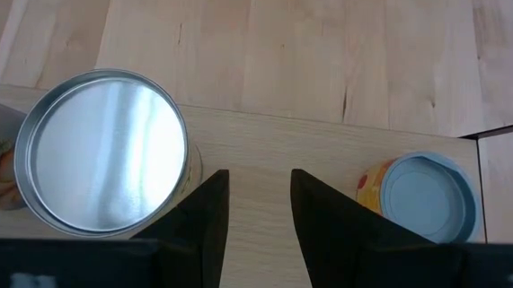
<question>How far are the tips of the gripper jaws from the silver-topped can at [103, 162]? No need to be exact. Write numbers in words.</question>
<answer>sixty-two millimetres</answer>
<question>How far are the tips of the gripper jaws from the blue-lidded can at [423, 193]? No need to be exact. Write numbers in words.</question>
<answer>one hundred forty-three millimetres</answer>
